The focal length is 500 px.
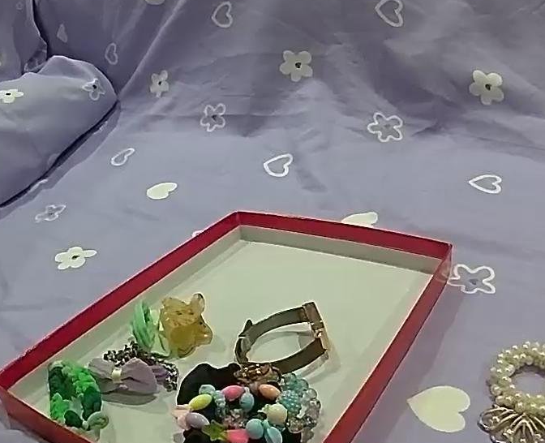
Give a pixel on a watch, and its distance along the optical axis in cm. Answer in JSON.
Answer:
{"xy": [289, 333], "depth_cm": 33.5}

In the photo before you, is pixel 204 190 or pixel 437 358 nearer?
pixel 437 358

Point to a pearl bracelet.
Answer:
(533, 384)

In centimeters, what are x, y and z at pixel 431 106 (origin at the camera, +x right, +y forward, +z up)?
(19.3, 57.0, 14.3)

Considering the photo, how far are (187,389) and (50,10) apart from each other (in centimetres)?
83.5

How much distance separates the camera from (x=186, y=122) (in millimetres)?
706

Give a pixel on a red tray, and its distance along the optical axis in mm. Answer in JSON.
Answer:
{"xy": [382, 372], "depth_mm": 261}

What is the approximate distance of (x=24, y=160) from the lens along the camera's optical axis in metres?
0.675

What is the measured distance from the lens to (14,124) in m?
0.664

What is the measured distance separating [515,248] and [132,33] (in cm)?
64.6

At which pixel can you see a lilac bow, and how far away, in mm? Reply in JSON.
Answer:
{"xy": [134, 376], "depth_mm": 277}

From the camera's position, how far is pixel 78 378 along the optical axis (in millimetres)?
278

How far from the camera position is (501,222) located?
0.435 m

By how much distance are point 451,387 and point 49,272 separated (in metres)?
0.380

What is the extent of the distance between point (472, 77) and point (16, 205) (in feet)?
2.042

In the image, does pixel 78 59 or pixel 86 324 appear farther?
pixel 78 59

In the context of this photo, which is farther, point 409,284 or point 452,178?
point 452,178

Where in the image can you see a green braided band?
(68,403)

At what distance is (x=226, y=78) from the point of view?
0.679m

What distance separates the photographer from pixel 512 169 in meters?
0.502

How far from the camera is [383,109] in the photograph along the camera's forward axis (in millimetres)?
595

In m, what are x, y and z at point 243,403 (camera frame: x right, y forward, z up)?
(-0.014, 0.248, -0.094)
